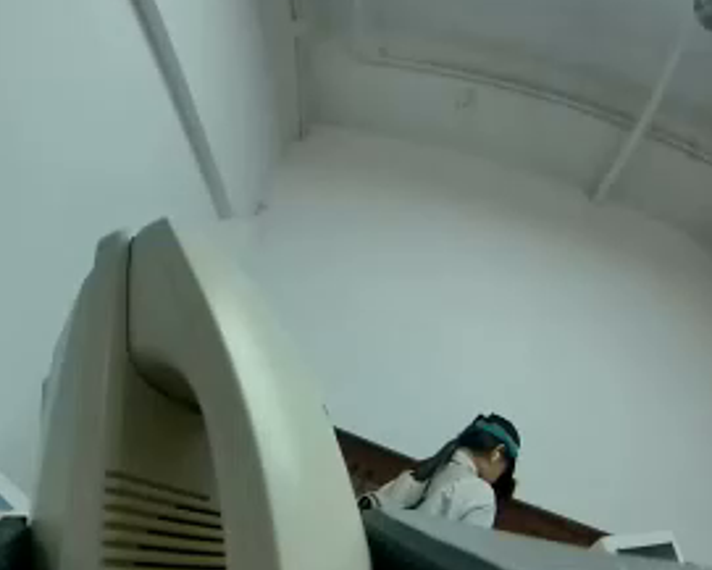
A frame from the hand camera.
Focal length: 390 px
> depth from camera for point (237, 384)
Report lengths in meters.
0.082m
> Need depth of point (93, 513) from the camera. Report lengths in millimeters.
69mm
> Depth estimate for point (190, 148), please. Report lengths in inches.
57.7in
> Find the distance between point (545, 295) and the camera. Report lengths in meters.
2.117m
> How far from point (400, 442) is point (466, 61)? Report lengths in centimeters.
185.5cm
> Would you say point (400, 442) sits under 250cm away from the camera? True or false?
true
